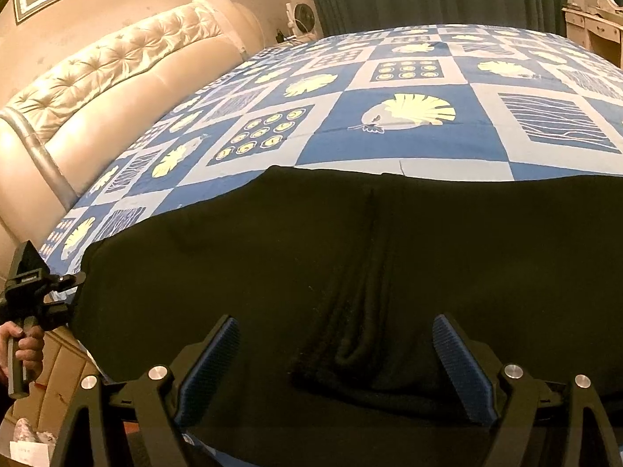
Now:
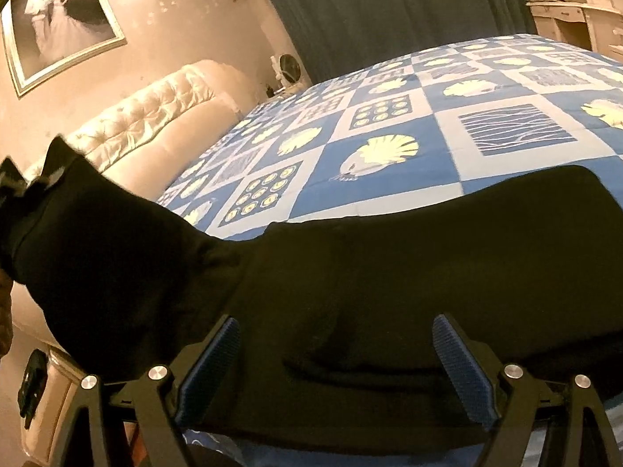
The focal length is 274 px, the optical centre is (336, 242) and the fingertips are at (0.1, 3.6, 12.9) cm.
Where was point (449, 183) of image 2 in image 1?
[495, 160]
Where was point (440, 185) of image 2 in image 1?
[484, 160]
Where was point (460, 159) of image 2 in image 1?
[505, 137]
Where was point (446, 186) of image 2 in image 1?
[492, 162]
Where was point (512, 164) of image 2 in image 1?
[561, 158]
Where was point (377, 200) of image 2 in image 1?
[411, 162]
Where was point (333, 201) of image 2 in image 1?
[354, 152]
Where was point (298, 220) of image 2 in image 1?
[309, 167]
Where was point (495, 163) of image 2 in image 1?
[544, 152]
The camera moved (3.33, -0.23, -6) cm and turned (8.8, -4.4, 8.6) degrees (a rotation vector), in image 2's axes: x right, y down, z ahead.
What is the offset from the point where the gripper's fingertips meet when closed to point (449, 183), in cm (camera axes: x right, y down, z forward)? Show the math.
Match in image 1: (495, 160)
Lens distortion: too large to triangulate
Depth: about 28.0 cm
Right of the camera: about 12.5 cm
Down from the camera: about -6.6 cm
From the fingertips = (right, down, depth) - fingertips = (12.5, -6.6, 28.0) - (0.1, 3.6, 12.9) = (12.4, -10.2, 15.1) cm
If I closed now, would that point be between the fingertips? no
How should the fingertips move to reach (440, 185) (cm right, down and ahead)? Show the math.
Match in image 1: (484, 160)
Lens distortion: too large to triangulate
Depth: about 28.3 cm
Right of the camera: about 11.5 cm
Down from the camera: about -6.3 cm
From the fingertips = (right, down, depth) - fingertips = (11.5, -6.3, 28.3) - (0.1, 3.6, 12.9) = (11.4, -9.9, 15.4) cm
If I closed now, would that point be between the fingertips? no
